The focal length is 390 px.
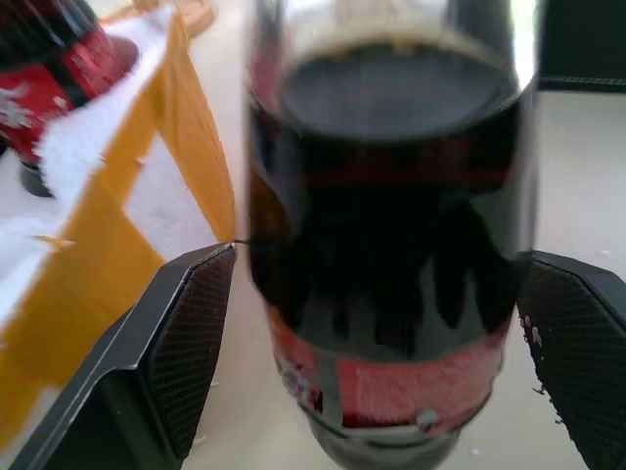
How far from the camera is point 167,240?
0.431ft

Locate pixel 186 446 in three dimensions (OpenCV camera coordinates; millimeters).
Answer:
(-22, 38, 68)

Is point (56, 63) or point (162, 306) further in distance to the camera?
point (56, 63)

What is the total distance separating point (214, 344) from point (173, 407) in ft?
0.062

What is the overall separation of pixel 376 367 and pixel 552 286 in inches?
1.63

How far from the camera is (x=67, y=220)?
0.088 m

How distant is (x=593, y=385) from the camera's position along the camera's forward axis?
2.61 inches

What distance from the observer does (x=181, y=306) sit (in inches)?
2.63

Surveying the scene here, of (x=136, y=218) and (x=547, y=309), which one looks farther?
(x=136, y=218)

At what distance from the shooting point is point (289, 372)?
0.077 meters

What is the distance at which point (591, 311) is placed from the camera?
6.7cm

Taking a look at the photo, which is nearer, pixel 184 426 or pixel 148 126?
pixel 184 426

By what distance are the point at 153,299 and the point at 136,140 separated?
2.70 inches

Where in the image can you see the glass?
(391, 245)

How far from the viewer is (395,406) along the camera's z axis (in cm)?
7.2

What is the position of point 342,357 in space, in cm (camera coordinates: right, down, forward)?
(0.6, 2.2, 6.7)

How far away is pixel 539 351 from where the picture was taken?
0.081 meters
